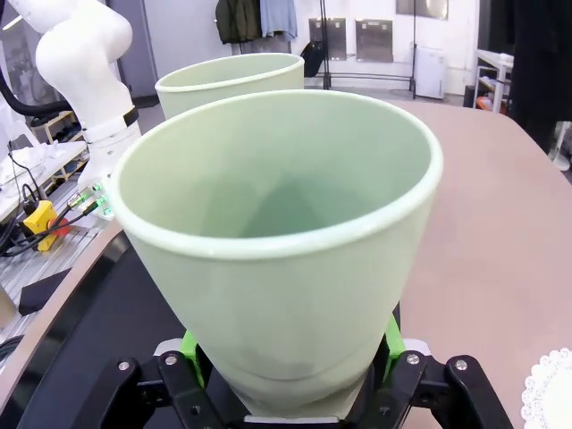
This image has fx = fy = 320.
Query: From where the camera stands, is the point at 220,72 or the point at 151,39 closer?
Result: point at 220,72
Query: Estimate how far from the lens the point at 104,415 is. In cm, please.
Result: 7.1
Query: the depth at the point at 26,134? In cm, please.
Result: 75.2
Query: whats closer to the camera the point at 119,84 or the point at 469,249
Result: point at 469,249
